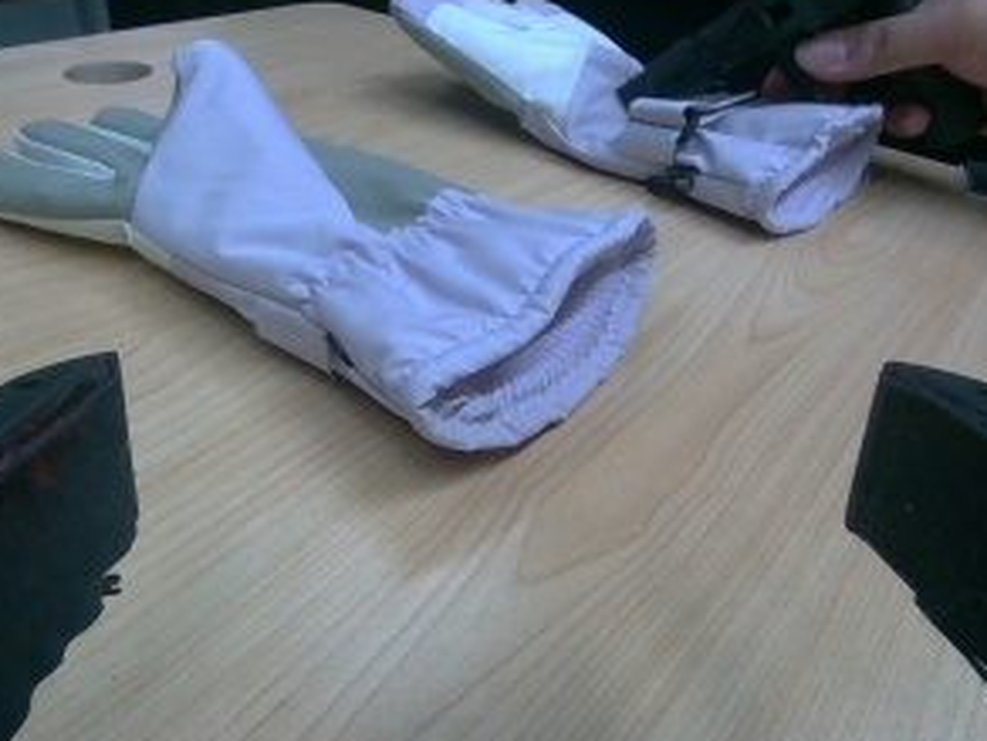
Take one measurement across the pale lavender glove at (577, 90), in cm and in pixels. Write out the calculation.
True size: about 23.3 cm
Edge pixels: (413, 39), (861, 180)
Apparent size = sqrt((861 - 413)^2 + (180 - 39)^2) = 470 px
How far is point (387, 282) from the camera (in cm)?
19.3
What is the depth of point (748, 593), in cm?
15.8
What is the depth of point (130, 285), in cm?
24.4
